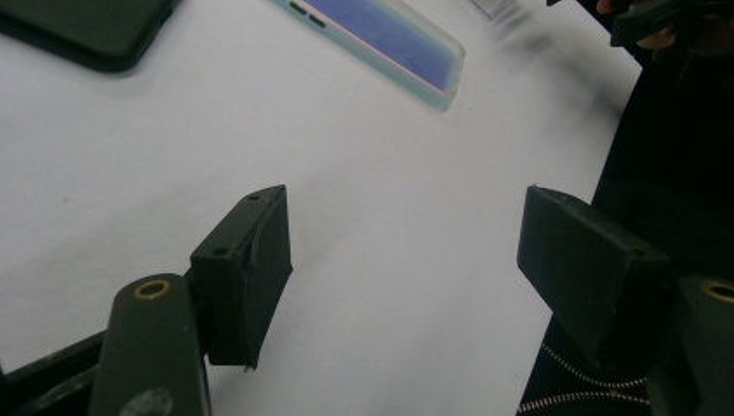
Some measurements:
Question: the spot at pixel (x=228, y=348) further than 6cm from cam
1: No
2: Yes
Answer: 2: Yes

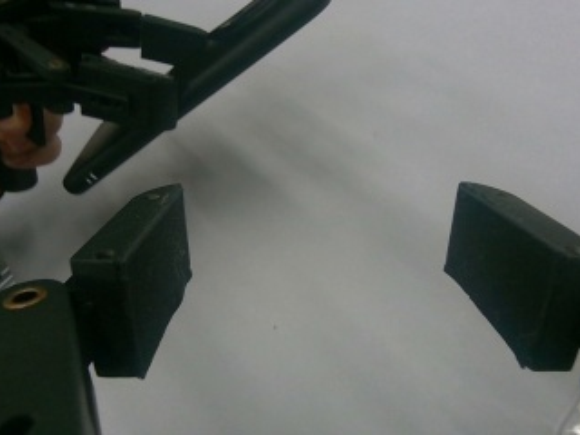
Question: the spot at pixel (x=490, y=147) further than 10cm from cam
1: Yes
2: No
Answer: 1: Yes

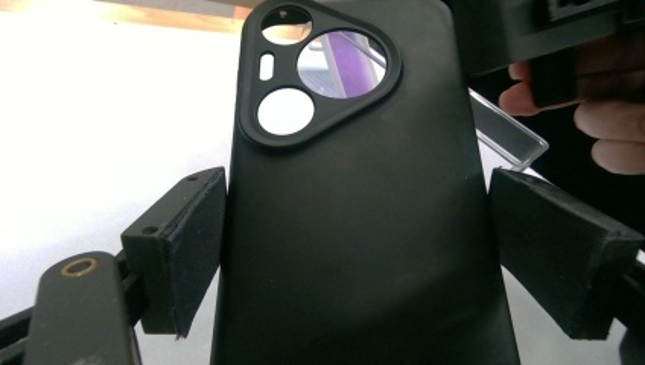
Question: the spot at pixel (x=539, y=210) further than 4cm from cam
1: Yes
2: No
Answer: 1: Yes

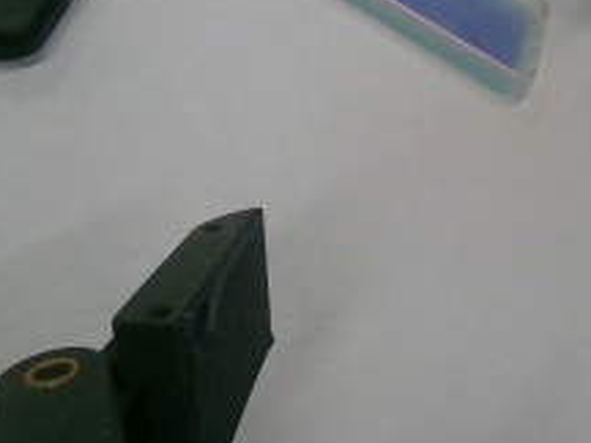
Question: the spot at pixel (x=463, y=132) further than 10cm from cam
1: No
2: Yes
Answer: 2: Yes

